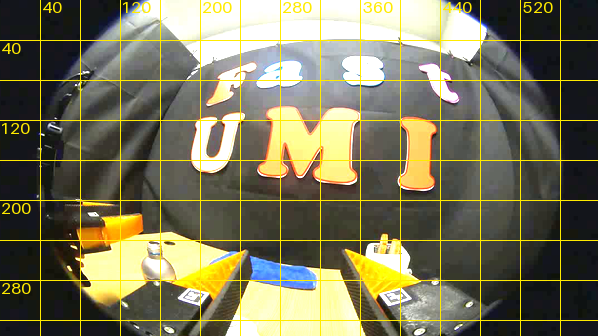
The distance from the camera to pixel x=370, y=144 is 573 mm.
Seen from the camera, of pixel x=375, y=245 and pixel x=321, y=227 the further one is pixel x=321, y=227.
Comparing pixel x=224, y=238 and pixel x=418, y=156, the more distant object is pixel x=224, y=238.
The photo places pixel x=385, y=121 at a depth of 575 mm.
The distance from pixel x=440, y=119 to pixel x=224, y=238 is 1050 mm.
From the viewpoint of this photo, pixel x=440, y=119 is 524 mm away.
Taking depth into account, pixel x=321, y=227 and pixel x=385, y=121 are 493 mm apart.
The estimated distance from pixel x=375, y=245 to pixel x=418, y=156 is 376 mm.
